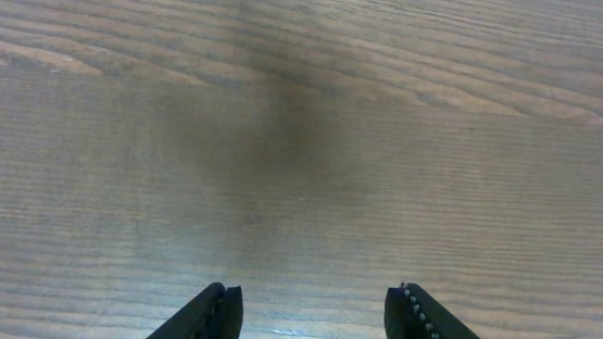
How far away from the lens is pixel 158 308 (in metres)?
0.227

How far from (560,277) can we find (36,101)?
0.410 meters

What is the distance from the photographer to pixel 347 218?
10.12 inches

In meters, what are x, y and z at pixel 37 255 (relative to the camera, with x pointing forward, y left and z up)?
(0.225, 0.166, -0.054)

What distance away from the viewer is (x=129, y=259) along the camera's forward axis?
23.2 cm

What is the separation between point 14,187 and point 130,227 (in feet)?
0.254

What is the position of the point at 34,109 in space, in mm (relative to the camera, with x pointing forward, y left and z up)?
(247, 182, 41)

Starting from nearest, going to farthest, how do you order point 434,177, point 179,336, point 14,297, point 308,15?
point 179,336 < point 14,297 < point 434,177 < point 308,15

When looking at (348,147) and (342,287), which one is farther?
(348,147)

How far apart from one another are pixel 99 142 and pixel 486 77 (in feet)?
1.026

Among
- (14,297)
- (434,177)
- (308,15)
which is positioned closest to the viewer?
(14,297)

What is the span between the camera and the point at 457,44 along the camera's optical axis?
309mm

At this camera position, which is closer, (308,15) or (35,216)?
(35,216)

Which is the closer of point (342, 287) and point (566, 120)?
point (342, 287)

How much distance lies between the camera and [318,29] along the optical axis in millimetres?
293

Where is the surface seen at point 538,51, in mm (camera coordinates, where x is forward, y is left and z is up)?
(320, -220, 110)

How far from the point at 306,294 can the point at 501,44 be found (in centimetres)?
27.9

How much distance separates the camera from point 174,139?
0.836 ft

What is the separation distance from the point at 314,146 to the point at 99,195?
0.497 ft

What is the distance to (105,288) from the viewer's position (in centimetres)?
22.5

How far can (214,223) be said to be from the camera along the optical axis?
0.801 feet

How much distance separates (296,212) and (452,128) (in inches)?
5.82

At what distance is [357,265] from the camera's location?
0.250 m
